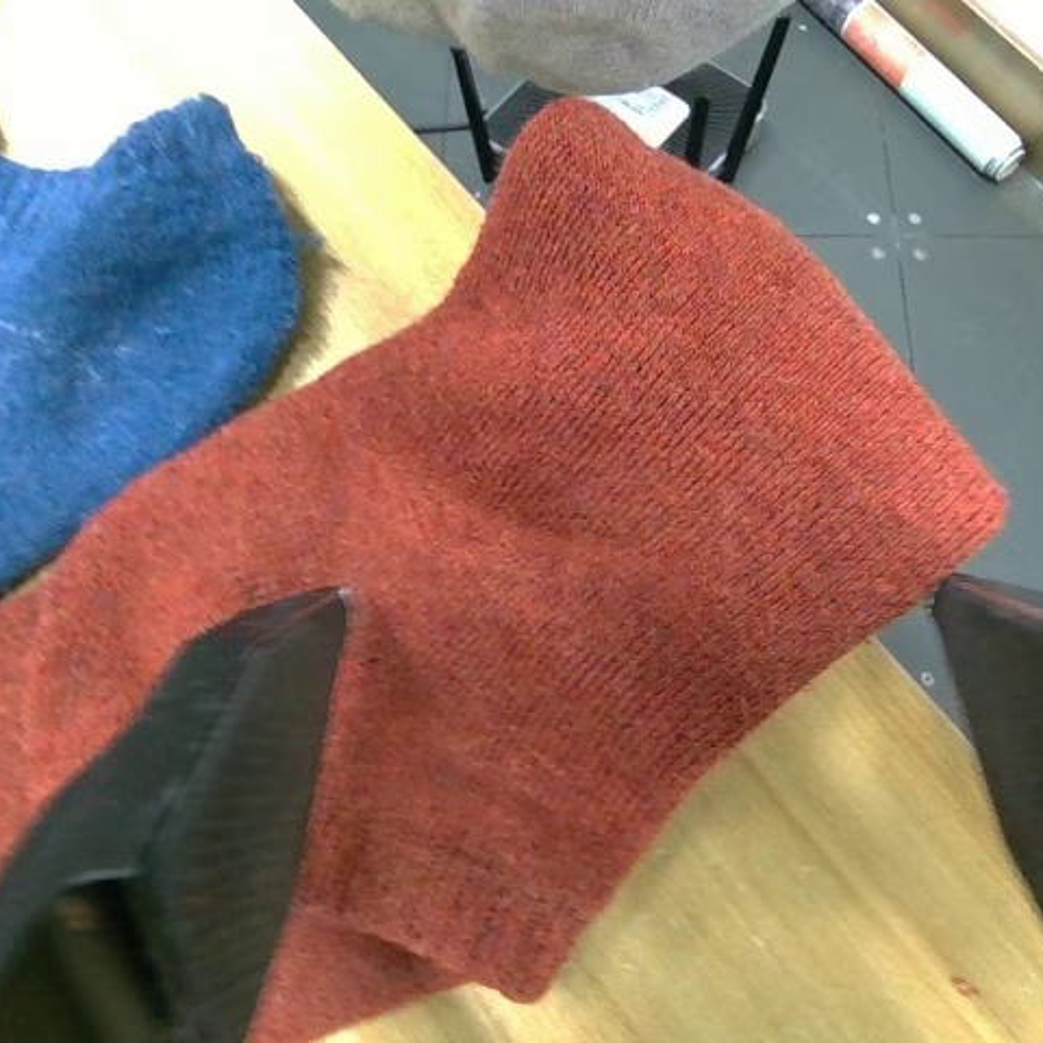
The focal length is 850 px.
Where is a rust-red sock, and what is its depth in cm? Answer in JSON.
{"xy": [592, 498], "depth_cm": 11.0}
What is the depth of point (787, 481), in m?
0.10
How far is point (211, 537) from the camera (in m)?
0.12
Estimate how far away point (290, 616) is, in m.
0.09
